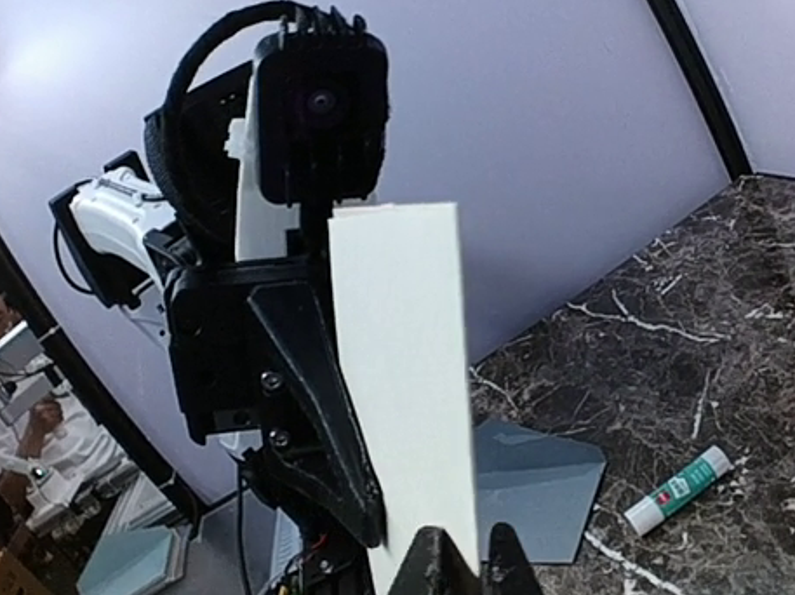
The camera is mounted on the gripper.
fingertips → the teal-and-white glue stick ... 38.3 cm
